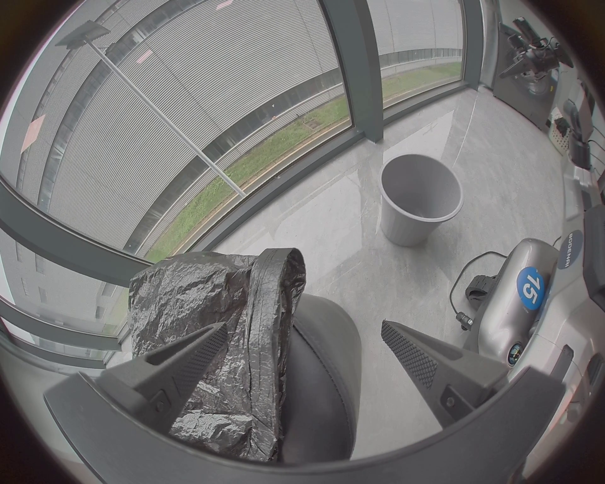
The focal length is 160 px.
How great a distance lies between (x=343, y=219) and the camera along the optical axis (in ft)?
2.116

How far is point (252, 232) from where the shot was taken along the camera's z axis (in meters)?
0.781

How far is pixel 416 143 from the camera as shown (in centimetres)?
65.3

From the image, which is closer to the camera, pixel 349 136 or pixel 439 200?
pixel 439 200

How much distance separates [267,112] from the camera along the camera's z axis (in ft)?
1.818

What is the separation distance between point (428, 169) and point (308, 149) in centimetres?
59.2

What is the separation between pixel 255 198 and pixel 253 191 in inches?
1.61

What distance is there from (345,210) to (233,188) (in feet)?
1.757

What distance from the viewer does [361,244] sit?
0.584 m

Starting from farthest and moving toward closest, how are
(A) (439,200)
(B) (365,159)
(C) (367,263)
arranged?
(B) (365,159)
(C) (367,263)
(A) (439,200)

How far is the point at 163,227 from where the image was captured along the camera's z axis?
2.180ft

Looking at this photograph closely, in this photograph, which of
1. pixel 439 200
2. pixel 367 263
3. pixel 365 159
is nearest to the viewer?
pixel 439 200

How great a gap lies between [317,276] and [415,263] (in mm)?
353

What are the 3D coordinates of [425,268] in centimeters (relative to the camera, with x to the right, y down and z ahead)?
(42.0, 8.5, 47.4)

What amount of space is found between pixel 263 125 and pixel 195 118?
0.280 meters

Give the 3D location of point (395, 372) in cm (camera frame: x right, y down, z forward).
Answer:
(29.4, 40.9, 38.9)

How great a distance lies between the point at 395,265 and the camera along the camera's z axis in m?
0.515

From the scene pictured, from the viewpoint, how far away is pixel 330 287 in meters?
0.567

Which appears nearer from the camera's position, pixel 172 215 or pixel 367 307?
pixel 367 307

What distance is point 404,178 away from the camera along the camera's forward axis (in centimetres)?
44.5

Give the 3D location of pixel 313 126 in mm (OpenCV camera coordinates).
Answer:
(53, -574, 697)

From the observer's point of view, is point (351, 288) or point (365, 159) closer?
point (351, 288)

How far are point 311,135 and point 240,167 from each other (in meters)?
0.385
